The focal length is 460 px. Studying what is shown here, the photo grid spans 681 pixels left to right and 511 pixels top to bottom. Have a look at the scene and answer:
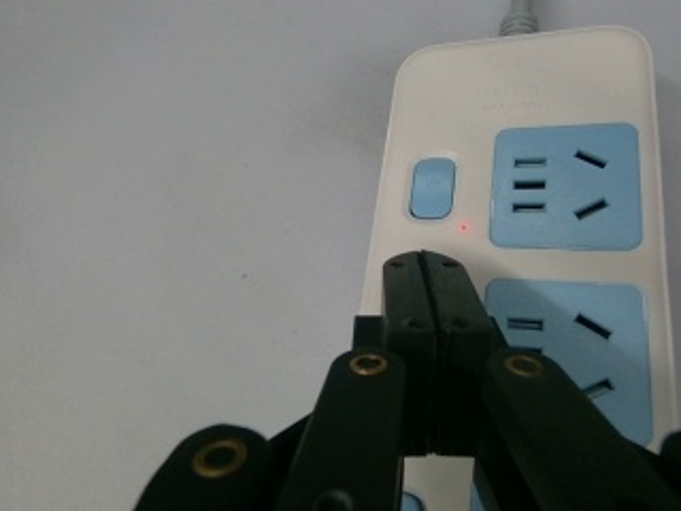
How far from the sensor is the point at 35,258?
216 millimetres

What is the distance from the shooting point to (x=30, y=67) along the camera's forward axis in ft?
0.907

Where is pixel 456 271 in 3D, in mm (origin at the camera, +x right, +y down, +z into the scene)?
(26, 4, 104)

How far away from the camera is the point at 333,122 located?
17.9cm

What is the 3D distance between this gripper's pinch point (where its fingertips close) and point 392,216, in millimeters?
22

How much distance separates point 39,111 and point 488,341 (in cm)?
27.6

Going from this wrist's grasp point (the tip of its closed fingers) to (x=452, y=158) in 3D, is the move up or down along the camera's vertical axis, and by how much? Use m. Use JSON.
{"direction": "up", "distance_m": 0.033}

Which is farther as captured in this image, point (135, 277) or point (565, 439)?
point (135, 277)

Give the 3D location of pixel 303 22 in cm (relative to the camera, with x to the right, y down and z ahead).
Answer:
(-1.6, -10.4, 20.6)

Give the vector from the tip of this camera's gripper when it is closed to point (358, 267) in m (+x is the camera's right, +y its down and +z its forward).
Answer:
(-0.010, -0.003, 0.042)

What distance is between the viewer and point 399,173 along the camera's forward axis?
12.8 cm

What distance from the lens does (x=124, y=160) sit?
0.711 feet

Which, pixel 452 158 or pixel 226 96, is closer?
pixel 452 158

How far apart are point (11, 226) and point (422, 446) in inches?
9.22

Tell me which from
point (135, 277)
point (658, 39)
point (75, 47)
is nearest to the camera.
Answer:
point (658, 39)

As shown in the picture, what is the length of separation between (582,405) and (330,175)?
128 millimetres

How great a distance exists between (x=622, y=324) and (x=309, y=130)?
0.130 m

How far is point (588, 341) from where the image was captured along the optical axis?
3.79 inches

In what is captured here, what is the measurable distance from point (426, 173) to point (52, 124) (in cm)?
21.6

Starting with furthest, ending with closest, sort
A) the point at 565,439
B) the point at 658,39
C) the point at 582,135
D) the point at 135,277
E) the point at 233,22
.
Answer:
the point at 233,22 → the point at 135,277 → the point at 658,39 → the point at 582,135 → the point at 565,439

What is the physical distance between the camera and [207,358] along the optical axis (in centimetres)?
16.4

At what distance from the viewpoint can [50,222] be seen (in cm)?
22.1

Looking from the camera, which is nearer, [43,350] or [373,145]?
[373,145]

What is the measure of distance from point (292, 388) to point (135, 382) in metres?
0.064

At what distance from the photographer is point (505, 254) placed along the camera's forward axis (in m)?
0.109

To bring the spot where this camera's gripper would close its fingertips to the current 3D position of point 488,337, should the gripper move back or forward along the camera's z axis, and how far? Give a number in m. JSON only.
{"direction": "back", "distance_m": 0.040}

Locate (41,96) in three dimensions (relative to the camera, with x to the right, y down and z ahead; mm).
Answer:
(-162, -86, 261)
